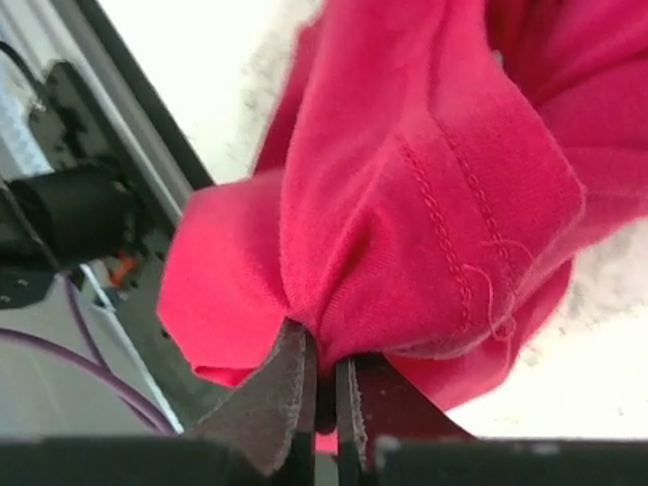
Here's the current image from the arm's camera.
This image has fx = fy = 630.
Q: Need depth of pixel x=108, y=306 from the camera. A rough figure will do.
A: 46 cm
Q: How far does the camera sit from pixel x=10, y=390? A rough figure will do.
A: 61 cm
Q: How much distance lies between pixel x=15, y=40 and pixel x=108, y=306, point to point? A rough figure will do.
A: 20 cm
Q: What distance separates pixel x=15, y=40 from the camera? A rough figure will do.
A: 45 cm
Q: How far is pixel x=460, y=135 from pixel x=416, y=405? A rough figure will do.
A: 7 cm
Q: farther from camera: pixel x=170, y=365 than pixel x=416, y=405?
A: Yes
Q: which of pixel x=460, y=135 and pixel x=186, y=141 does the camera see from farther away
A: Pixel x=186, y=141
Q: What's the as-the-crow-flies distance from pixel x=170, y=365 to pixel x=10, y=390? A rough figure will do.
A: 27 cm
